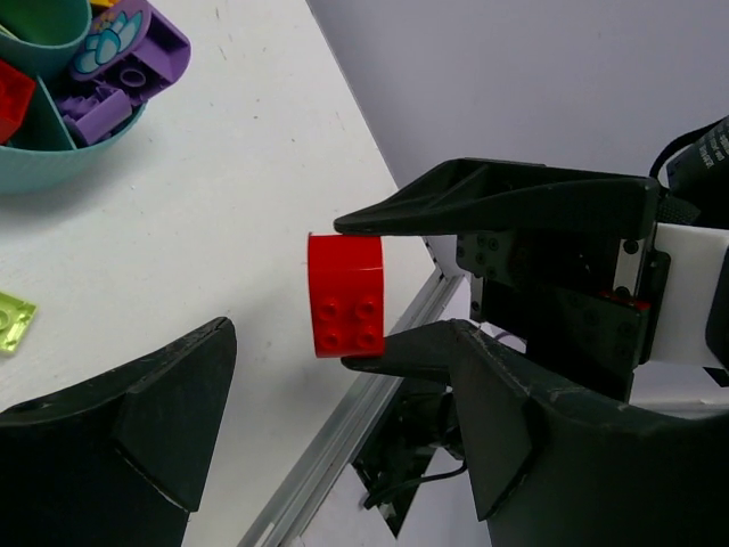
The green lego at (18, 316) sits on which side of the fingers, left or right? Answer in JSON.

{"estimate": "left"}

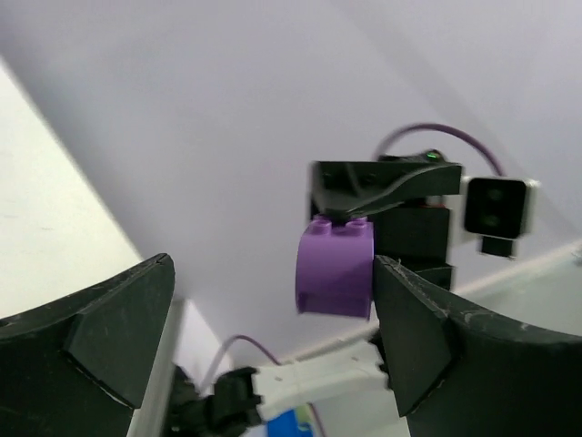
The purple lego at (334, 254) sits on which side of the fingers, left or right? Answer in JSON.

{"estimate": "right"}

